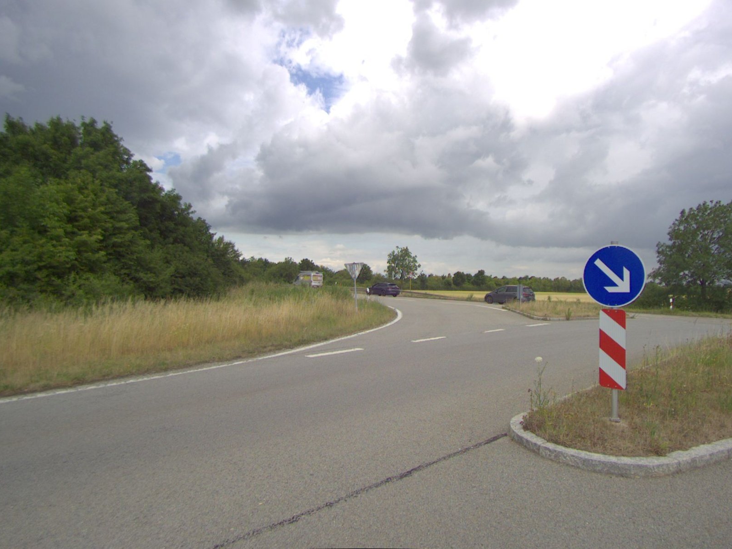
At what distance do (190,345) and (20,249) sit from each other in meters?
11.5

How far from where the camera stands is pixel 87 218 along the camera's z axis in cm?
2034

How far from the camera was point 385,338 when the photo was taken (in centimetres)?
1129

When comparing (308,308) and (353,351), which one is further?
(308,308)

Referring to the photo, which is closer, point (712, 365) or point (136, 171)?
point (712, 365)

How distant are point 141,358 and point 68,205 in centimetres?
1568

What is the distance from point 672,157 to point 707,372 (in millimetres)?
3335

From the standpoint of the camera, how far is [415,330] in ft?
43.3

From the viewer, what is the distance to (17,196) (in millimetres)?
18574

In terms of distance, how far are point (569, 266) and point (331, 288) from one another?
21.0 metres

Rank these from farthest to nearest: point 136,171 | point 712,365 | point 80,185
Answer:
point 136,171
point 80,185
point 712,365

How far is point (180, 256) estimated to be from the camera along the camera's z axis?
86.8 ft

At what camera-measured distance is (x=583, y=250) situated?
4.89m

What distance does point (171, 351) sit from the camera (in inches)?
389

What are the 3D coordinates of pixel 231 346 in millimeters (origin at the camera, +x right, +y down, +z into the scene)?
(-3120, 1603, 10425)

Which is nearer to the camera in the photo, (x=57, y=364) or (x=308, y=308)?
(x=57, y=364)

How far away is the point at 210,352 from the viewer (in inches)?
375

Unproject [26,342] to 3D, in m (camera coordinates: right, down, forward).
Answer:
(-6.80, 1.31, 9.04)

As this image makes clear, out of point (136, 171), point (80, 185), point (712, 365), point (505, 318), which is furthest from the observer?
point (136, 171)

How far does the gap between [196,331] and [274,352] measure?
153 inches

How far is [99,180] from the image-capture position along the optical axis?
74.2ft

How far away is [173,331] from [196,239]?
85.1 ft

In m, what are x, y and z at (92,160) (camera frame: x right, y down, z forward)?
(-13.98, -5.57, 23.11)
